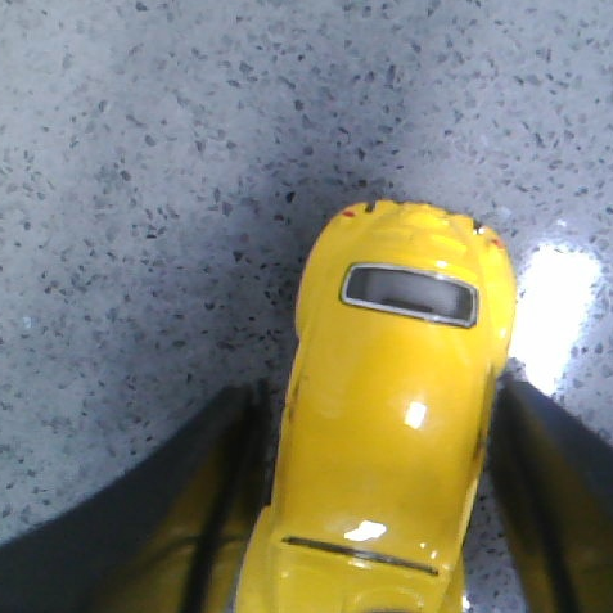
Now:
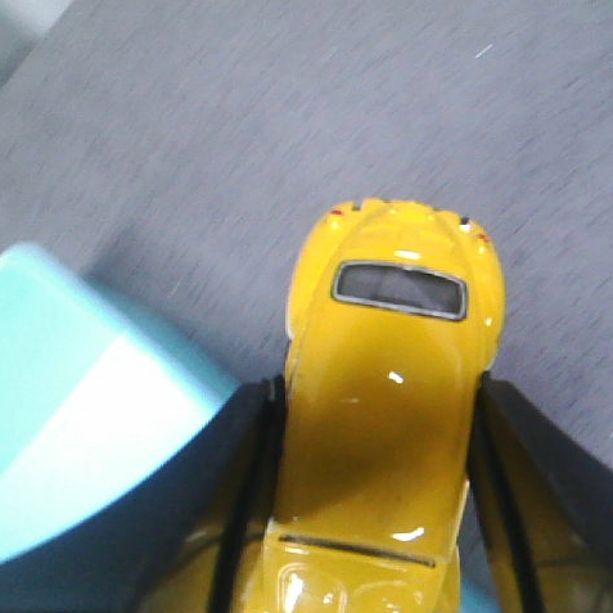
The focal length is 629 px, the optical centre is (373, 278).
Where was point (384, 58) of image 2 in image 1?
out of view
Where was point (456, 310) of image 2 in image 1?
moved
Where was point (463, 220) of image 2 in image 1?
moved
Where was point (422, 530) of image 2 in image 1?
moved
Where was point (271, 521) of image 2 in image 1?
moved
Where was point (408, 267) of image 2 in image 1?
moved
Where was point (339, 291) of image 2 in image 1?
moved
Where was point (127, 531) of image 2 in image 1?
on the gripper
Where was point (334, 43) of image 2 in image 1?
out of view
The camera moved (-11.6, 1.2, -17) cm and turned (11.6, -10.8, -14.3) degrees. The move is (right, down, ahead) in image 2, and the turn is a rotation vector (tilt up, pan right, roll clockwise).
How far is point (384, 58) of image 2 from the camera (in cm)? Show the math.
Match in image 1: out of view, so can't triangulate
Estimated depth ≈ 38.6 cm
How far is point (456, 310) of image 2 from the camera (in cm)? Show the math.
Match in image 1: it moved, so can't triangulate
Estimated depth ≈ 12.0 cm
